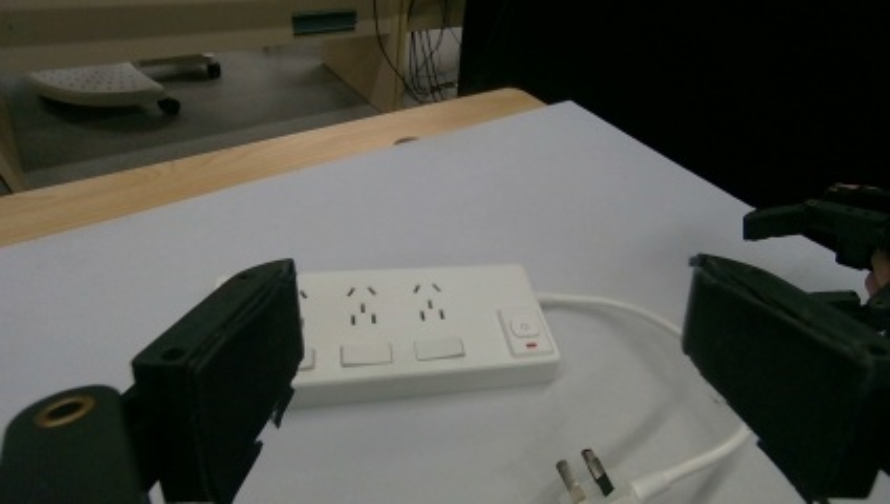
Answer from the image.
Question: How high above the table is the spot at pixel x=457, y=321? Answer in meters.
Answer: ~0.025 metres

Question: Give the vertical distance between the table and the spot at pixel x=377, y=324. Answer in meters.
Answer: ~0.025 metres

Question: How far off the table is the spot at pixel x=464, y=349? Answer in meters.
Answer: ~0.025 metres

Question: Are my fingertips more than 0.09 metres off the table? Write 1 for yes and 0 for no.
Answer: 1

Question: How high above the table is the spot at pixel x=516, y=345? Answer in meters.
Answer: ~0.027 metres

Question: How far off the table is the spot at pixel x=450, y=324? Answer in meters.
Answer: ~0.025 metres

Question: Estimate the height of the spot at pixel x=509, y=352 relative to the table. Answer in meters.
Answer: ~0.024 metres

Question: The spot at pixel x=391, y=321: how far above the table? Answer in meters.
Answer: ~0.025 metres

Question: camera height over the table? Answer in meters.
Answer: ~0.257 metres

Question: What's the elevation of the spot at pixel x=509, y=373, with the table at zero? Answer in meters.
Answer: ~0.016 metres

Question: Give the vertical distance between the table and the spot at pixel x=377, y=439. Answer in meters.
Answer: ~0.000 metres

